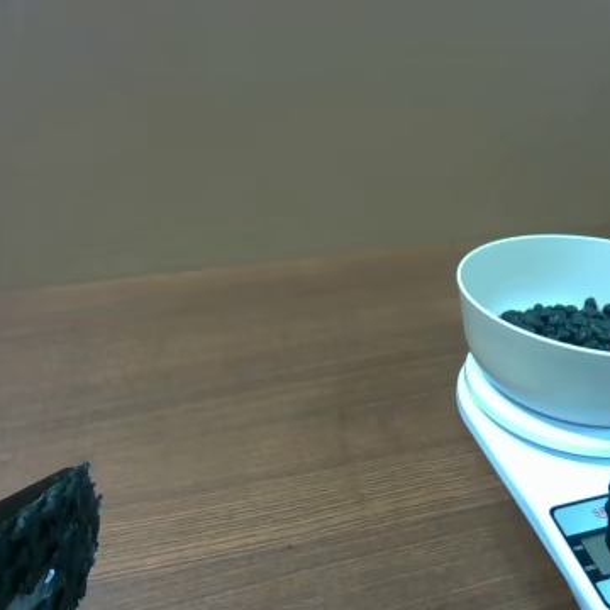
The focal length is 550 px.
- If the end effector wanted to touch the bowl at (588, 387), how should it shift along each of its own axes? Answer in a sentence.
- In the end effector's own frame, reaching the bowl at (588, 387) takes a move of 11.5 centimetres right, 9.0 centimetres down and 16.6 centimetres forward.
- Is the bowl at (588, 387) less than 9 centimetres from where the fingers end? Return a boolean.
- false
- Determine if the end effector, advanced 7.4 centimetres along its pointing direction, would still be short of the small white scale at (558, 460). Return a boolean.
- true
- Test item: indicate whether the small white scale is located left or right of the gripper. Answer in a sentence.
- In this image, the small white scale sits on the gripper's right.
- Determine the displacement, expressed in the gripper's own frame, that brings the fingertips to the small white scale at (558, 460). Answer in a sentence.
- In the gripper's frame, the offset from the fingertips to the small white scale at (558, 460) is 11.0 centimetres right, 14.4 centimetres down and 17.2 centimetres forward.
